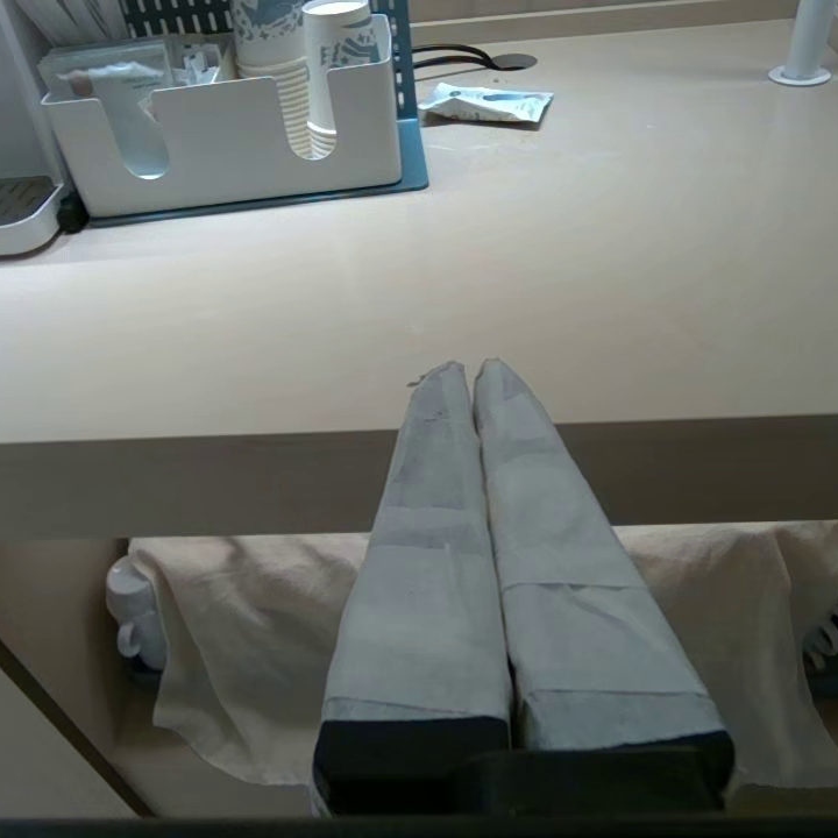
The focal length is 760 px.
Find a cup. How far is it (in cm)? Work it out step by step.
Location: (340, 38)
Edges: (307, 66), (374, 62)
Size in pixels = √((374 - 307)² + (66 - 62)²) = 67 px
Real size ≈ 5.3 cm
Depth = focal length × real size / size in pixels = 760 × 5.3 / 67 = 60.1 cm
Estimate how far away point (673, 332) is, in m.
0.484
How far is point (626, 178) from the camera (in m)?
0.645
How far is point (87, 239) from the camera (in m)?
0.658
